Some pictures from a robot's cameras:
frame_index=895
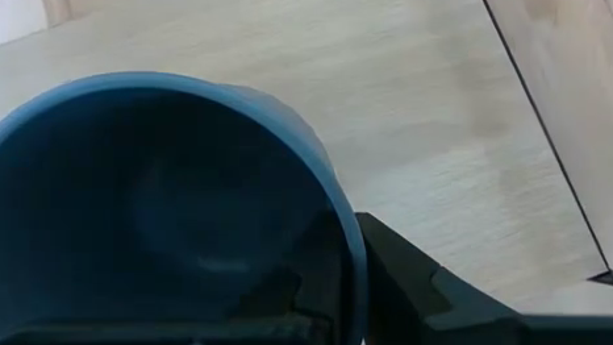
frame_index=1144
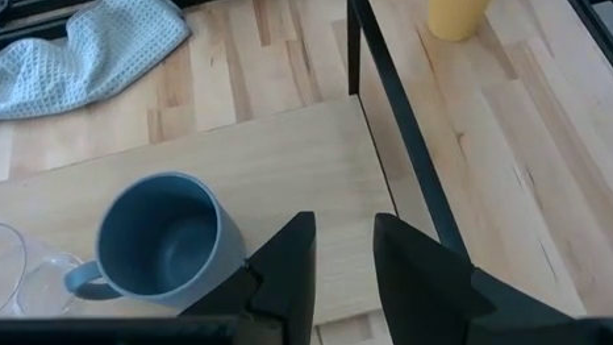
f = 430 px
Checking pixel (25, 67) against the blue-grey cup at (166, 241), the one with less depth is the blue-grey cup at (166, 241).
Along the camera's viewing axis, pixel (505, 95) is 0.447 m out.
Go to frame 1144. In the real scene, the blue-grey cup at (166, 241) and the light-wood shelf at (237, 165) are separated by 0.093 m, point to point.
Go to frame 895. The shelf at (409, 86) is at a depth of 0.196 m.
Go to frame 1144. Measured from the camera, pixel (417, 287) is 0.073 m away.
